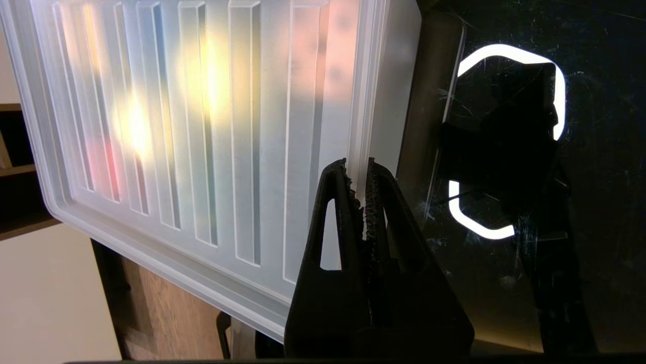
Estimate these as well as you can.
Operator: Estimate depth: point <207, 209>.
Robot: 191 mm
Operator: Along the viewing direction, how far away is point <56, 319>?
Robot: 1006 mm
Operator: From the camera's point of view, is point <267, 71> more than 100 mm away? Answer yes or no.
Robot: yes
